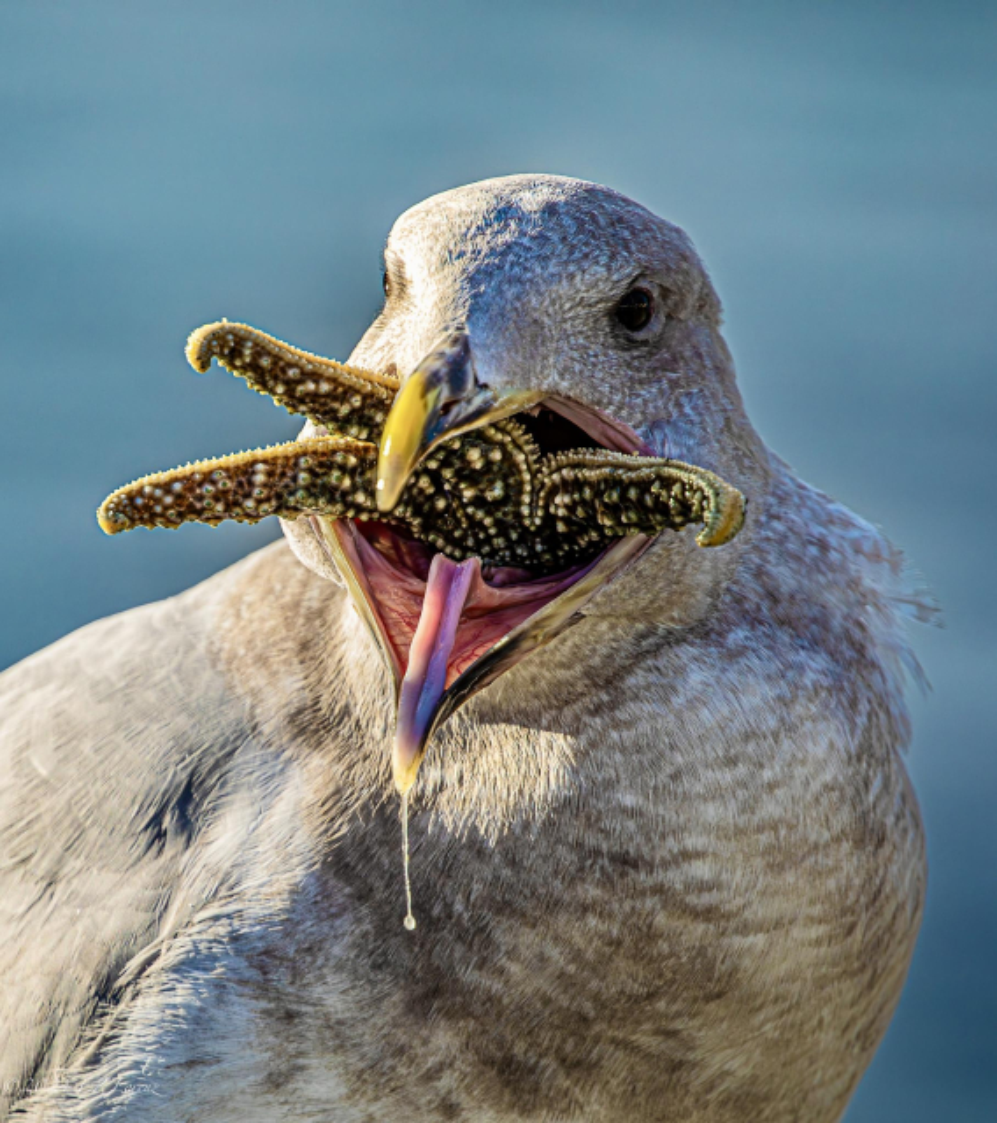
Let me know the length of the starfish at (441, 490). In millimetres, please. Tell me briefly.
Measured along its longest side, the starfish at (441, 490) is about 120 mm.
